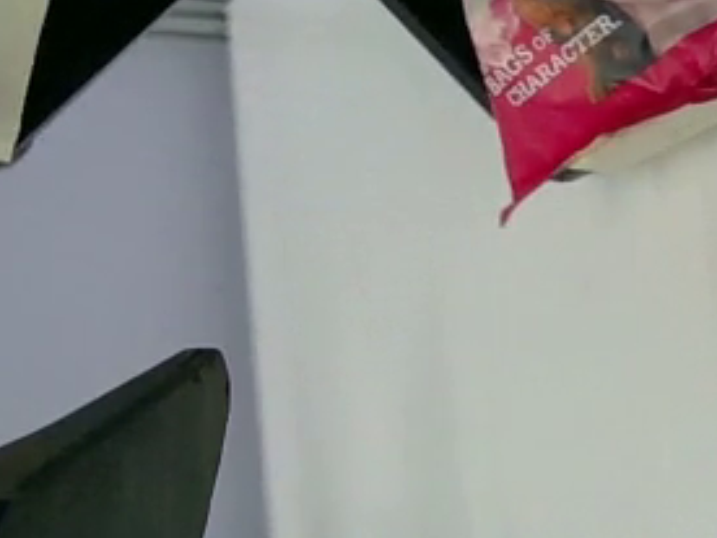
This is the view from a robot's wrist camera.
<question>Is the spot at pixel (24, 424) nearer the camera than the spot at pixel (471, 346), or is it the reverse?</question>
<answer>the spot at pixel (471, 346)</answer>
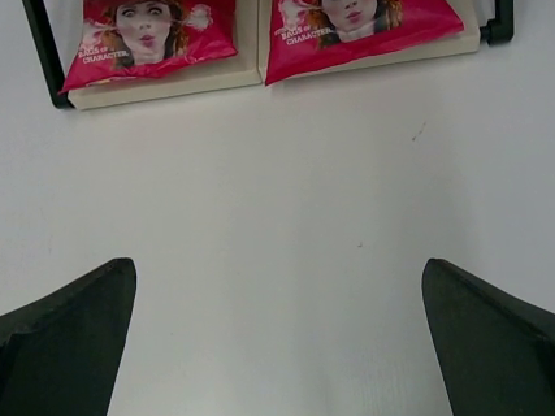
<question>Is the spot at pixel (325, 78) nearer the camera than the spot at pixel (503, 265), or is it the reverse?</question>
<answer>the spot at pixel (503, 265)</answer>
